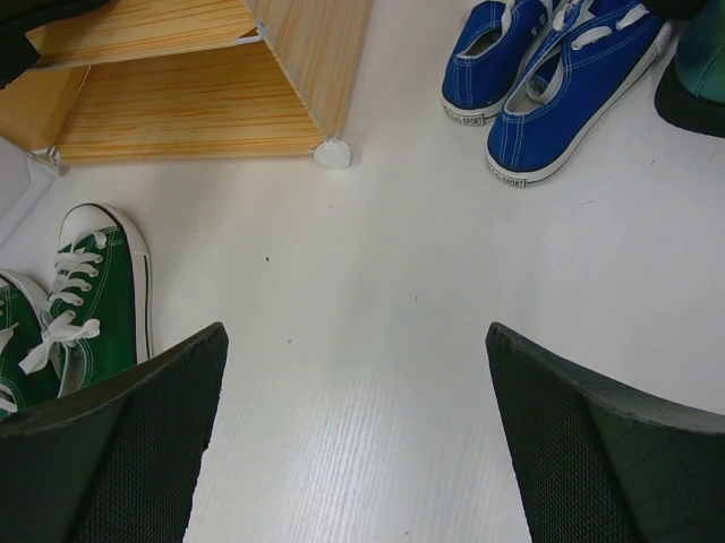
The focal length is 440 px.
the white round corner connector forward separation from fingertips along the gripper's pointing direction: 289 mm
measured fingertip distance to the green sneaker @ (96, 316): 356 mm
the blue sneaker @ (600, 45) depth from viewpoint: 360 mm
TCP lateral offset to the blue sneaker @ (600, 45): right: 201 mm
